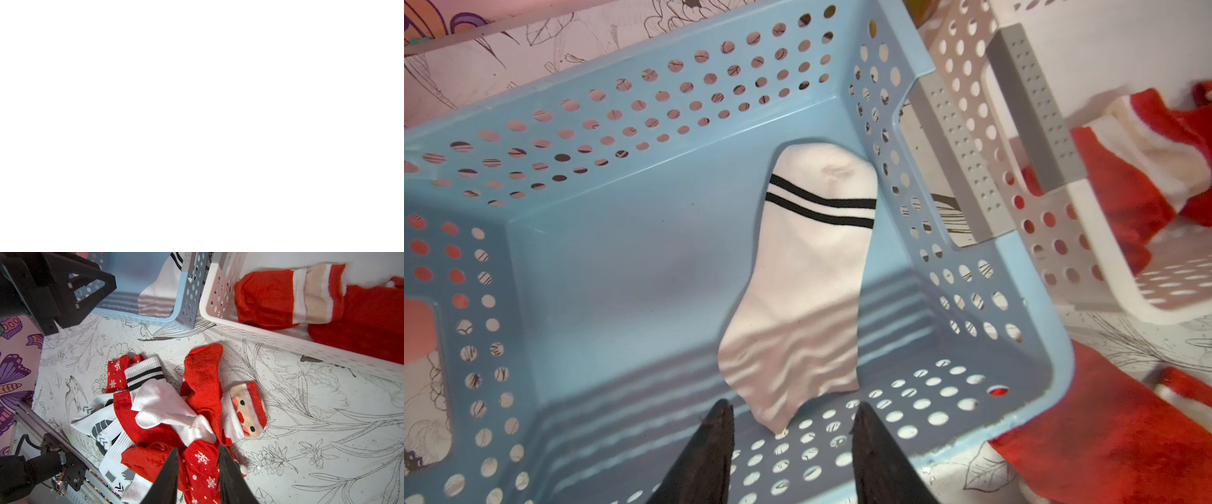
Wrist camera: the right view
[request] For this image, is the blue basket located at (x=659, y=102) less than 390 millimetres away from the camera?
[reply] yes
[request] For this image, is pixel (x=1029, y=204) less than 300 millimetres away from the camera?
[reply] yes
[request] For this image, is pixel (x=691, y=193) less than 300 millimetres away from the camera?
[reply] yes
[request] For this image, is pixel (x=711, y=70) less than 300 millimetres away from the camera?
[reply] yes
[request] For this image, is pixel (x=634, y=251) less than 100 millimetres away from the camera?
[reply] no
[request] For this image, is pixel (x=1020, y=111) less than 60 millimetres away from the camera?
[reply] no
